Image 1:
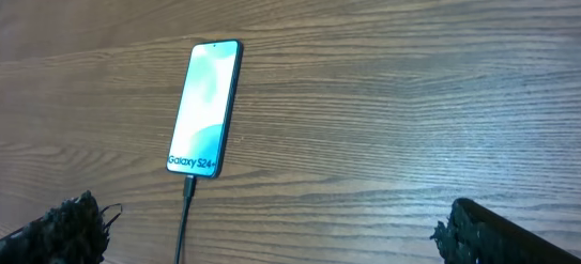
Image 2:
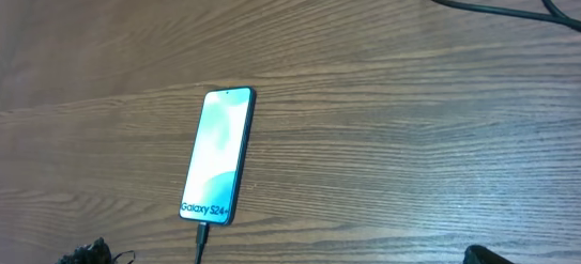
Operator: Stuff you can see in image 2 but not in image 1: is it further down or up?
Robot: up
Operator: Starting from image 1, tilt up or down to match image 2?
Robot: up
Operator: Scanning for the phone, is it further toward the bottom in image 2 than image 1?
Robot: yes
